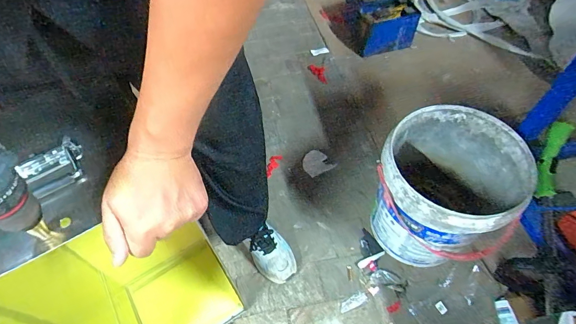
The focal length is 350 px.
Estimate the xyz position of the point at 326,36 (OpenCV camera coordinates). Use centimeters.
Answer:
(17.5, -57.8, 163.4)

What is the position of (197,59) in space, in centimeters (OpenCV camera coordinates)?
(-7.3, -8.2, 27.8)

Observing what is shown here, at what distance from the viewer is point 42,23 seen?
1.408ft

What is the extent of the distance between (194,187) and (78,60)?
256mm

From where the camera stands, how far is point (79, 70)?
46.5 cm

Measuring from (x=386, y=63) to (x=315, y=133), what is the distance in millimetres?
491

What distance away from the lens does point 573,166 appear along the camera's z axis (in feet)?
3.61

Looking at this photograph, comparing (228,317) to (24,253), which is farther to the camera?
(228,317)

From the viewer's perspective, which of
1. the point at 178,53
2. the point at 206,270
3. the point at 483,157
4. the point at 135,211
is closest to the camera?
the point at 178,53

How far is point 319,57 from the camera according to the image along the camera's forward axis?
5.154ft

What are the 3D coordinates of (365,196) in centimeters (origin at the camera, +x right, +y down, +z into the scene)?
(25.6, 11.3, 116.8)

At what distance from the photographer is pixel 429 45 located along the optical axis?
1572 mm

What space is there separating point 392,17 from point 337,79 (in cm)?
33.9

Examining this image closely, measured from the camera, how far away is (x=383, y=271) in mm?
1000

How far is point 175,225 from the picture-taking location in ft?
1.20

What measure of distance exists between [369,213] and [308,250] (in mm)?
233

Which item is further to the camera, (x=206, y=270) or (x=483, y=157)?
(x=206, y=270)

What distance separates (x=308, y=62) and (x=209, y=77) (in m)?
1.32

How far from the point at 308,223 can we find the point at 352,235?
0.448 feet

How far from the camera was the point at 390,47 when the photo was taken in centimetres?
153.0

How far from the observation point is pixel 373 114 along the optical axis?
4.595 ft

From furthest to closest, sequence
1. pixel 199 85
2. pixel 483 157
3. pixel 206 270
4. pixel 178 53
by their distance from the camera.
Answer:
pixel 206 270
pixel 483 157
pixel 199 85
pixel 178 53

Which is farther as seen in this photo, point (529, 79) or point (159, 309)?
point (529, 79)
